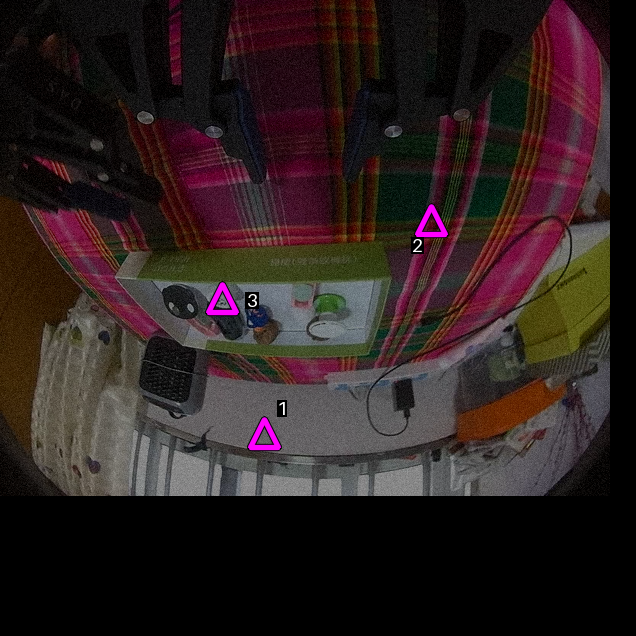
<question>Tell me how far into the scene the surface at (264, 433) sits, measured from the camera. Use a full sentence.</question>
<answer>The surface at (264, 433) sits 431mm from the camera.</answer>
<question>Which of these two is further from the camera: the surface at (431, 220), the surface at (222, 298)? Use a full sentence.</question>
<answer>Looking at the surface at (431, 220) and the surface at (222, 298), the one further back is the surface at (222, 298).</answer>
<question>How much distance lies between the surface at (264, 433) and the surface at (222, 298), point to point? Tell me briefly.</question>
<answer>Straight-line distance, the surface at (264, 433) to the surface at (222, 298): 502mm.</answer>
